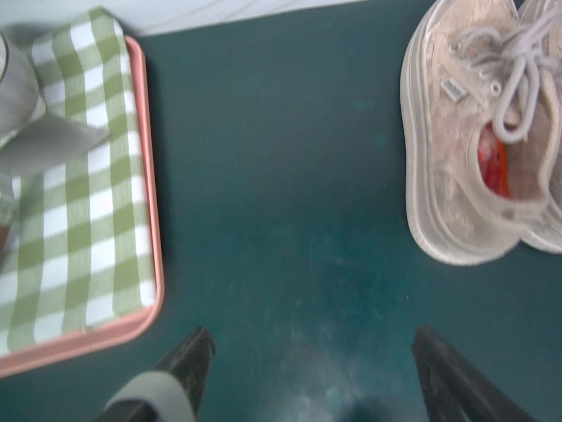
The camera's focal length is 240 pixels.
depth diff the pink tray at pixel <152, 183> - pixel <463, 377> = 18.8 cm
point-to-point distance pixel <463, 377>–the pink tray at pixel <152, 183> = 26.5 cm
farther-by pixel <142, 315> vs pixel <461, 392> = 16.3 cm
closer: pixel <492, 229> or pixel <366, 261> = pixel <492, 229>
